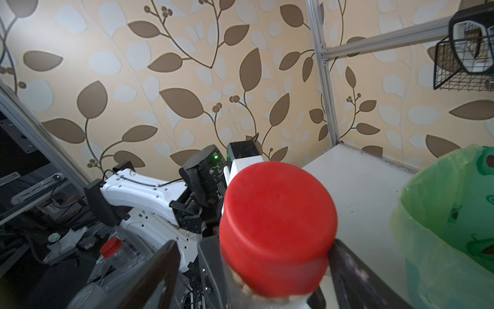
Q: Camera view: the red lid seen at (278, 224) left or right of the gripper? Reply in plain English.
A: Aligning the TCP with the red lid seen at (278, 224) requires a shift to the right.
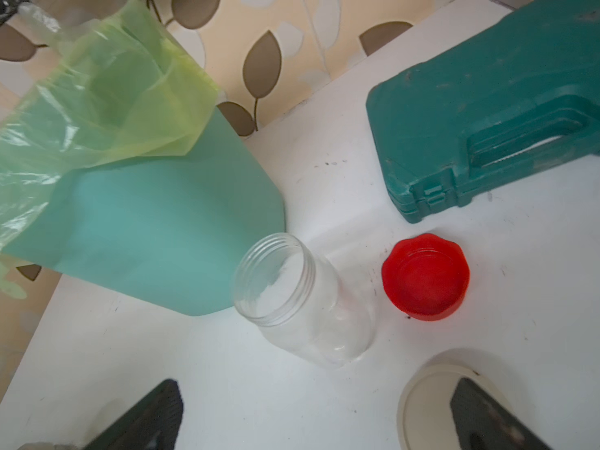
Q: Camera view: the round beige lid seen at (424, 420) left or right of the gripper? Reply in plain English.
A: Aligning the TCP with the round beige lid seen at (424, 420) requires a shift to the right.
